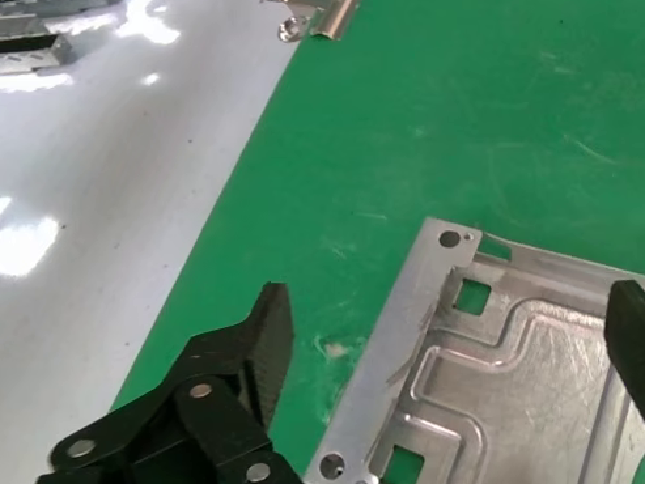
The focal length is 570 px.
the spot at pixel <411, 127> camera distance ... 28.5 cm
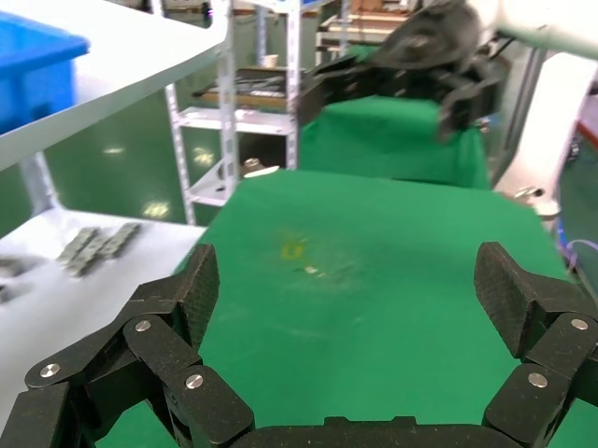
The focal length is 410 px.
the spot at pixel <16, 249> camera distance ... 75.3 cm
